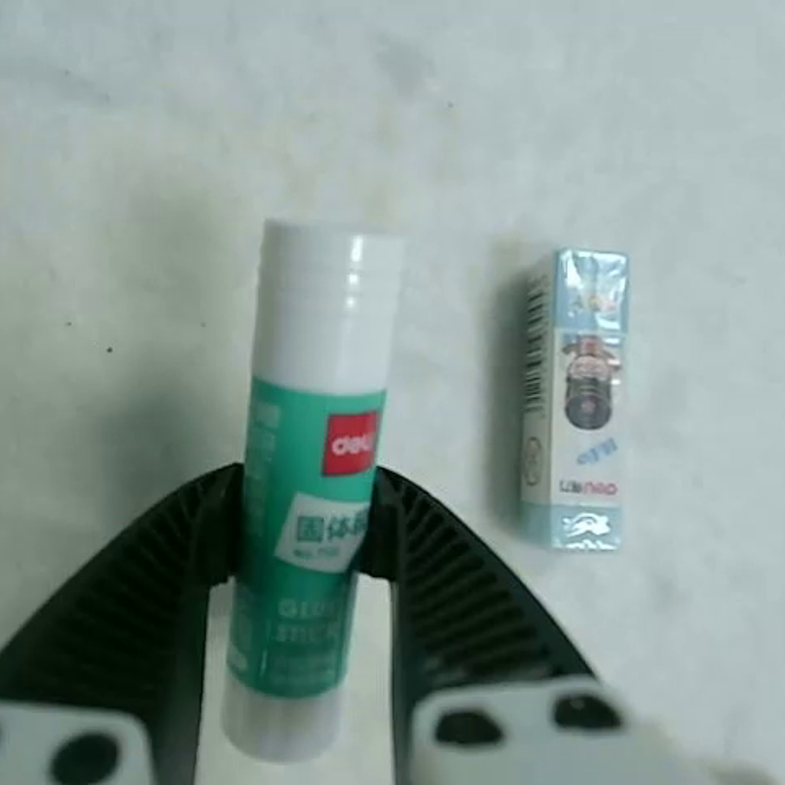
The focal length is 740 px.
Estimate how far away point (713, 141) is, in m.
0.172
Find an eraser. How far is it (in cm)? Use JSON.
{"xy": [574, 403], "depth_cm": 14.5}
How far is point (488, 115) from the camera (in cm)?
16.5
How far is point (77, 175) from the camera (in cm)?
15.3
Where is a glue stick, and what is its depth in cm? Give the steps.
Position in the image: (313, 491)
Edges: (243, 488), (370, 499)
Size in the image = sqrt((370 - 243)^2 + (499 - 488)^2) = 127 px
Physical size ≈ 2.1 cm
Depth = focal length * physical size / size in the image = 740 * 2.1 / 127 = 12.2 cm
